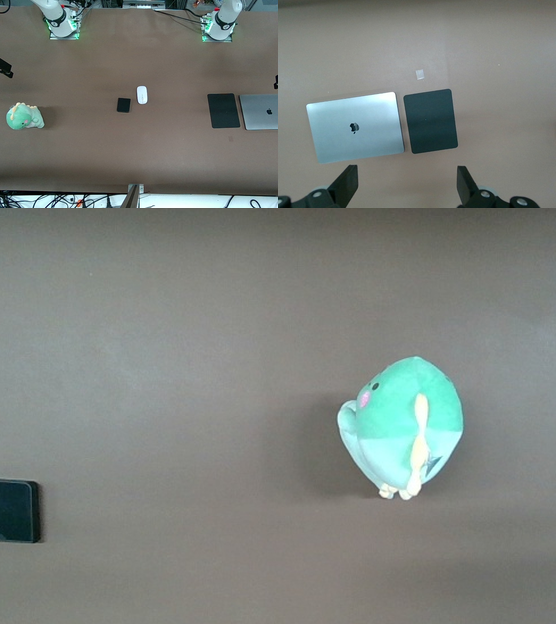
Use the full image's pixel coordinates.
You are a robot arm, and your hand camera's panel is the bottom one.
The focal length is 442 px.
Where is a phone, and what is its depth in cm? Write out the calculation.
Pixel: (8, 509)
Edges: (9, 480), (9, 541)
Size in pixels = 541 - 480 = 61 px
Real size ≈ 8.5 cm
Distance from the camera = focal length * real size / size in pixels = 442 * 8.5 / 61 = 61.6 cm
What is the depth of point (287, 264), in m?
0.56
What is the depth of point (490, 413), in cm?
57.5
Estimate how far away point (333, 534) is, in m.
0.60
